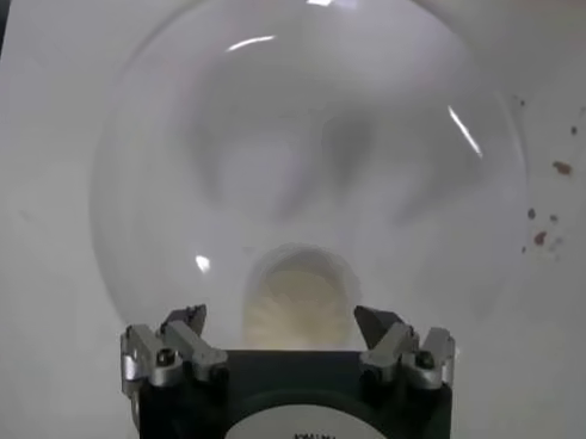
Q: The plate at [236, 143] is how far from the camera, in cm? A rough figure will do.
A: It's about 30 cm away.
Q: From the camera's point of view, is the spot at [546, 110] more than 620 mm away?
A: No
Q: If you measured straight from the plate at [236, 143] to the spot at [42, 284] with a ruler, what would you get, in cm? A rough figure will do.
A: 19 cm
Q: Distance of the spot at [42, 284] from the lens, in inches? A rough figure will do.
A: Around 12 in.
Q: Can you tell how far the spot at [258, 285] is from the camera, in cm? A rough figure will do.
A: The camera is 31 cm from the spot at [258, 285].
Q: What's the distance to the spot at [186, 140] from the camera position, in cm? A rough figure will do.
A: Maybe 29 cm.
